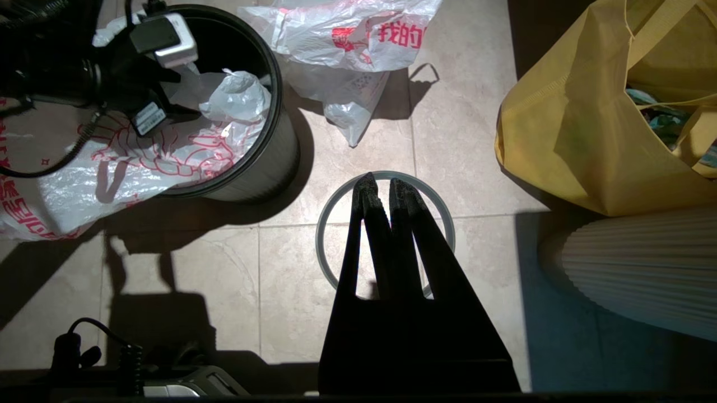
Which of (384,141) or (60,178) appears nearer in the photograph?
(60,178)

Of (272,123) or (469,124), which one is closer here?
(272,123)

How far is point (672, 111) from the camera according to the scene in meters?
0.406

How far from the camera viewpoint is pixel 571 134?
1.666 ft

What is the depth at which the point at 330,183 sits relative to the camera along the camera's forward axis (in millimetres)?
683

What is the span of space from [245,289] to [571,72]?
2.001 feet

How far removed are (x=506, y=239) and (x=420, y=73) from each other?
353 millimetres

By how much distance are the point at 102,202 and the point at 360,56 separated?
33.8 centimetres

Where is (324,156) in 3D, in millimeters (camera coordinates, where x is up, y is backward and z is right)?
(87, -686, -70)

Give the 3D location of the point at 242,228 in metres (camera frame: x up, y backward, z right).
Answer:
(-0.048, -0.668, -0.220)

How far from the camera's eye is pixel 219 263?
2.167 feet

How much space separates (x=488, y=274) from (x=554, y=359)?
0.172m

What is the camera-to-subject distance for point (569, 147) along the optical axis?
0.521 metres

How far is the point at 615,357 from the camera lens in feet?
1.936

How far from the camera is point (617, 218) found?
1.723ft

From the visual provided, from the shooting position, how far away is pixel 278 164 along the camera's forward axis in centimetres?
50.7

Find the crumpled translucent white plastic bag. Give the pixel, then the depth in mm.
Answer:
(358, 38), 423 mm
